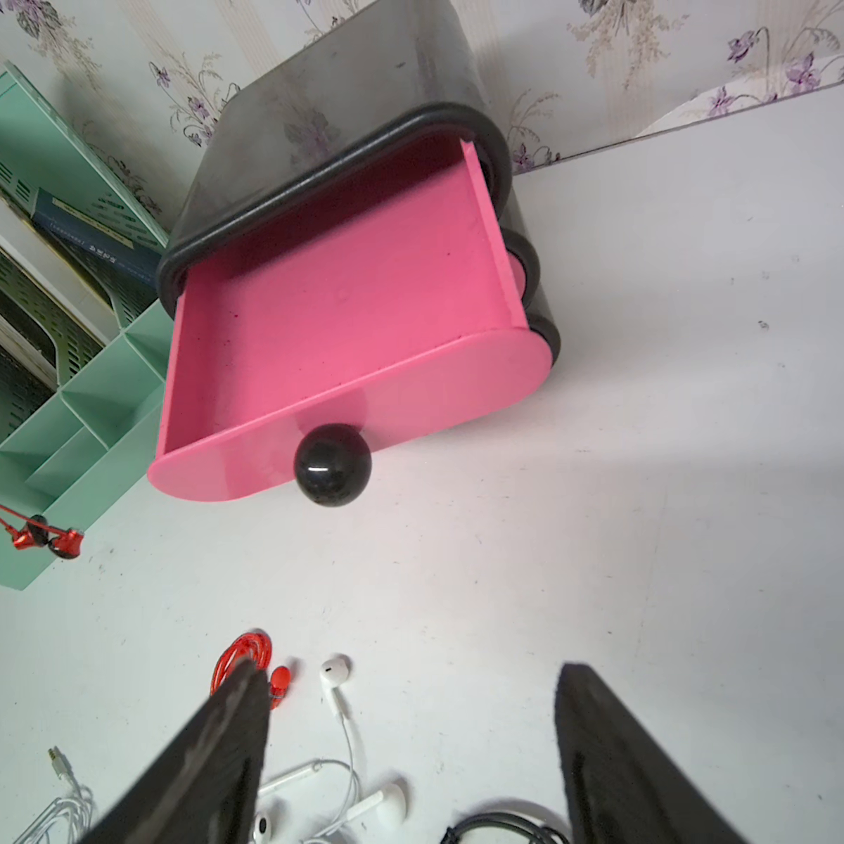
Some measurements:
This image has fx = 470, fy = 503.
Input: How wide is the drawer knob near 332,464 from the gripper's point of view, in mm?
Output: Roughly 30 millimeters
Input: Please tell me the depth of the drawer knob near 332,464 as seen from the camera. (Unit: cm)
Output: Roughly 18.1 centimeters
